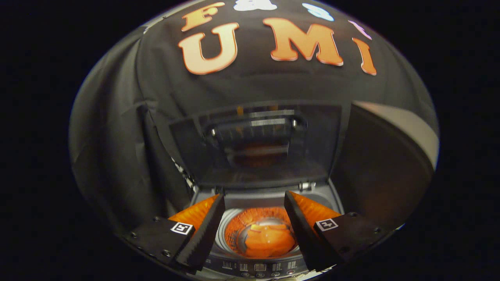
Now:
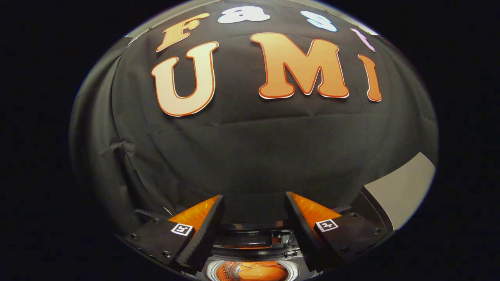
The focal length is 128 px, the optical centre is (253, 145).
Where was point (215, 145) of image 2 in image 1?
[235, 95]
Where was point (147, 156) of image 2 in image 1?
[169, 113]
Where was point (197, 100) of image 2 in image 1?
[221, 61]
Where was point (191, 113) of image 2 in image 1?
[216, 70]
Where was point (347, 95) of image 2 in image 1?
[341, 63]
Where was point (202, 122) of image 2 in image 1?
[225, 76]
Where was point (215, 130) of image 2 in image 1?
[236, 82]
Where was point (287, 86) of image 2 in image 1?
[292, 52]
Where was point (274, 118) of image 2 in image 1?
[283, 74]
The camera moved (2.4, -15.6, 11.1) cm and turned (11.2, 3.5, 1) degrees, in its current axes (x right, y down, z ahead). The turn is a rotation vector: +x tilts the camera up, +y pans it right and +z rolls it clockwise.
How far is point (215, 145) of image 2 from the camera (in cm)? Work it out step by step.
In image 1: (235, 95)
Lens distortion: too large to triangulate
Depth ≈ 48.0 cm
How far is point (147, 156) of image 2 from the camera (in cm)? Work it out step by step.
In image 1: (169, 113)
Lens distortion: too large to triangulate
Depth ≈ 50.5 cm
